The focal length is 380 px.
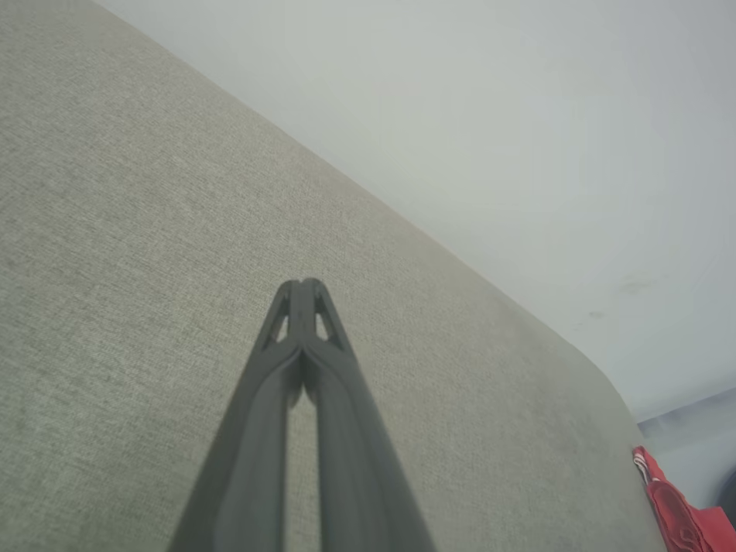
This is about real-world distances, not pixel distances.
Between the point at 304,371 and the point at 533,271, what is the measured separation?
826 millimetres

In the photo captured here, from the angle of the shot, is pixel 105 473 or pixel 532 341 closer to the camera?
pixel 105 473

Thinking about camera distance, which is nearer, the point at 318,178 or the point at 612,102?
the point at 318,178

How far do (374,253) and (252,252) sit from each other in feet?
0.478

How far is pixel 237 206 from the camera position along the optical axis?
0.278 m

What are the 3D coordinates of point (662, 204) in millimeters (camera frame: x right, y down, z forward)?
(524, -130, 729)

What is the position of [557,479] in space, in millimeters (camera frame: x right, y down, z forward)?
(164, 177, 353)

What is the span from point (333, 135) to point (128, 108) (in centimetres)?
40.0

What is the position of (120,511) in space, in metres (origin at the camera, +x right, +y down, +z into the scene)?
(-0.096, 0.092, 0.138)

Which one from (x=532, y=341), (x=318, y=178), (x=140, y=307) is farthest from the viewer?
(x=532, y=341)

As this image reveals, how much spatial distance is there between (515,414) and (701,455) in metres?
1.087

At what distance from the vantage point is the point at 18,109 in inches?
7.74

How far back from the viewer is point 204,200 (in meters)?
0.258

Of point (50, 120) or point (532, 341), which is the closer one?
point (50, 120)

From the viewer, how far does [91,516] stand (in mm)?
131

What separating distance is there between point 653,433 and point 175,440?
1.421m

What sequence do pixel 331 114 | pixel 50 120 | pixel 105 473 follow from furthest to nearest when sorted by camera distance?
pixel 331 114 → pixel 50 120 → pixel 105 473

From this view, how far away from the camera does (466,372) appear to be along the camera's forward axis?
0.353 metres

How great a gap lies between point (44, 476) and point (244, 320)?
0.379 feet

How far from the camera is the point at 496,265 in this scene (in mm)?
818

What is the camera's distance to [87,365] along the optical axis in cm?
15.2

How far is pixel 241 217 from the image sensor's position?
0.272 metres

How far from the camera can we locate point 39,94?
0.214 m
